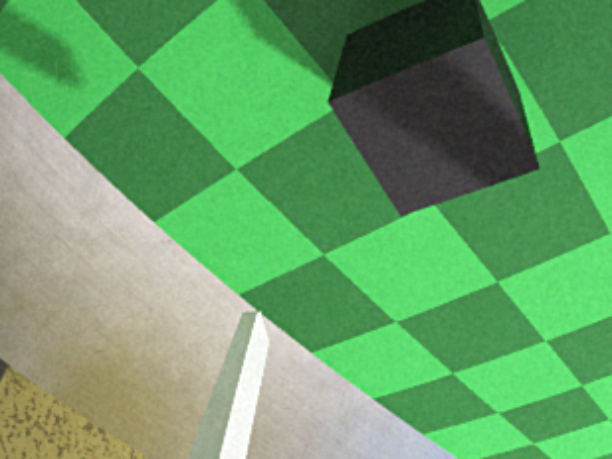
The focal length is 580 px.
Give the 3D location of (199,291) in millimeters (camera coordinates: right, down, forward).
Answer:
(-36, 21, 189)

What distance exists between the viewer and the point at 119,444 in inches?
22.58

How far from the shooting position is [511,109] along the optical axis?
0.091 metres

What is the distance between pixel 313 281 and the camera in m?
0.174

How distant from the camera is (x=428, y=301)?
17.2cm

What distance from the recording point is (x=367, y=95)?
95mm

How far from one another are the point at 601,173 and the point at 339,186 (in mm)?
67

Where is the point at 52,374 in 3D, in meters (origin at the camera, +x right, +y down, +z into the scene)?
(-0.124, 0.070, 0.256)

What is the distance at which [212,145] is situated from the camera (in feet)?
0.474

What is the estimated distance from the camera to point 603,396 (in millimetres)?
199

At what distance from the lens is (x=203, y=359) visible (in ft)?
0.716
